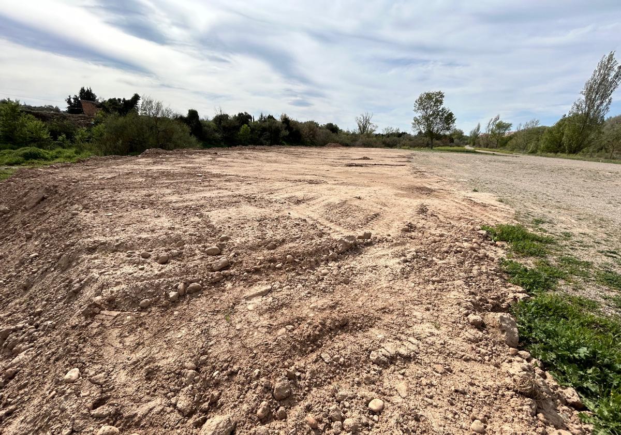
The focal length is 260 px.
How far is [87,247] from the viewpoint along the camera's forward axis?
297cm

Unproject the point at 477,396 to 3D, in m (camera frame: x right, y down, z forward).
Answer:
(1.05, 1.12, 1.66)

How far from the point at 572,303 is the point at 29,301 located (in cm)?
509

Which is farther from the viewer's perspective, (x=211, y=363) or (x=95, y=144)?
(x=95, y=144)

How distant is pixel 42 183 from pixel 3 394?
5.76m

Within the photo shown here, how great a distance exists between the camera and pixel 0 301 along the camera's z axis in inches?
104

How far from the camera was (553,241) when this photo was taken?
3.66 meters

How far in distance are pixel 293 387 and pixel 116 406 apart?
107 centimetres

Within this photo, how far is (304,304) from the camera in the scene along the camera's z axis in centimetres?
242

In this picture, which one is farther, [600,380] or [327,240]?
[327,240]

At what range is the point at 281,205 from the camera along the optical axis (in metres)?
4.74

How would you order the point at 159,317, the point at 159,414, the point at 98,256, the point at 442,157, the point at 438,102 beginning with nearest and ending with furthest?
the point at 159,414 → the point at 159,317 → the point at 98,256 → the point at 442,157 → the point at 438,102

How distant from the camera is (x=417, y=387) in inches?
67.2

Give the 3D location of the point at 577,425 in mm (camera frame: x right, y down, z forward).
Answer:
(1528, 1188, 1508)

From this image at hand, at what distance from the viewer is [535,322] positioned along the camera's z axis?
7.16 feet

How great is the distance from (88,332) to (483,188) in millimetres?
8281

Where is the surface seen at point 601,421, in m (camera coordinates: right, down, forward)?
(1.64, 1.15, 1.48)

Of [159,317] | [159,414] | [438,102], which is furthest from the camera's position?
[438,102]

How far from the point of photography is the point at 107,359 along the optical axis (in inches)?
73.0

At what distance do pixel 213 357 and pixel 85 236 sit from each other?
2.53 metres

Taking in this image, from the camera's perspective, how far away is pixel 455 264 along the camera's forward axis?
304cm

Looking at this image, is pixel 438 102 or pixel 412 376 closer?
pixel 412 376

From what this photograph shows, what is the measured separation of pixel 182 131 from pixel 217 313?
679 inches
